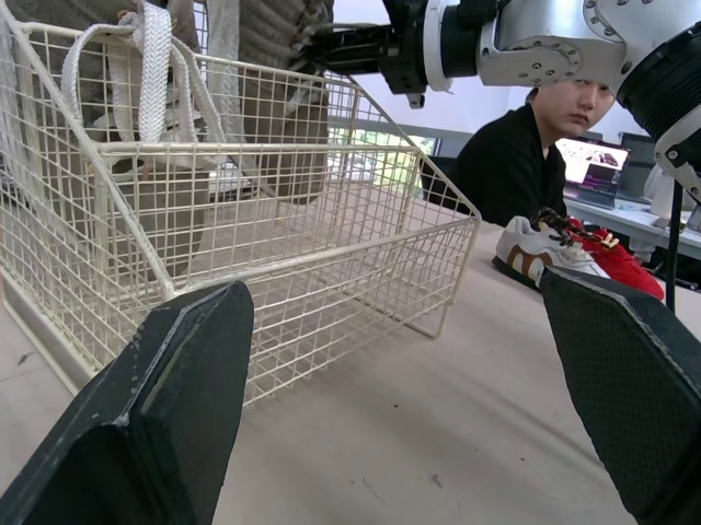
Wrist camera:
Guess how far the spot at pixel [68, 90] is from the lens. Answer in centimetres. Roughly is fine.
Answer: 18 centimetres.
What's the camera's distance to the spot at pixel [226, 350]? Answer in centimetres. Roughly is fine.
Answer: 8 centimetres.
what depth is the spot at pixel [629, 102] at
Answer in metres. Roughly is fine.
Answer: 0.27 metres.
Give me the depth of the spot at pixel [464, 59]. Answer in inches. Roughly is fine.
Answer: 12 inches.
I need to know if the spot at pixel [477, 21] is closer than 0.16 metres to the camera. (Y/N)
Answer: N.
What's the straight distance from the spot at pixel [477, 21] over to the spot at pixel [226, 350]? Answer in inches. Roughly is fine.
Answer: 11 inches.
